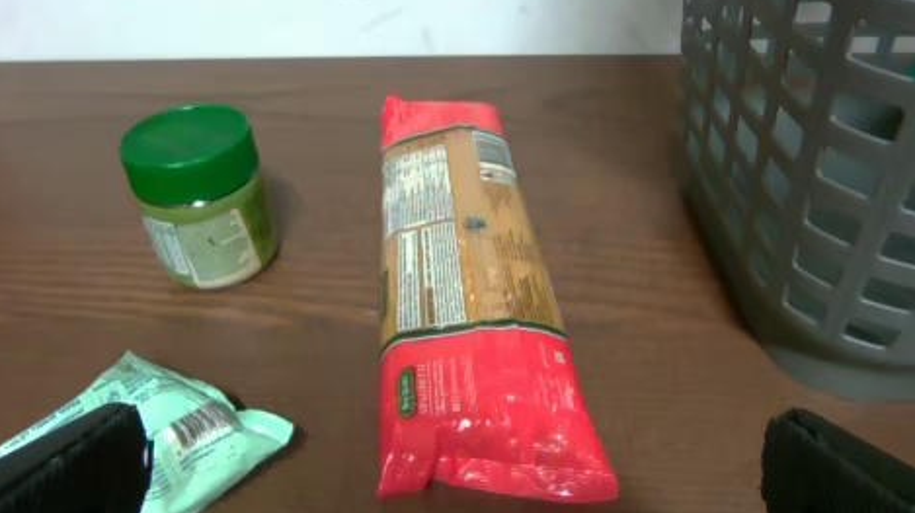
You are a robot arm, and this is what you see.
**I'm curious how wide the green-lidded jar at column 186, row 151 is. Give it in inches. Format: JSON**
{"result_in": 2.4}

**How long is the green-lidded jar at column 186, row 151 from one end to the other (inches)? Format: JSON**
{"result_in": 3.9}

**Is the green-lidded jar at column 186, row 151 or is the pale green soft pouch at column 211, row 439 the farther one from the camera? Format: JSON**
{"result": "green-lidded jar"}

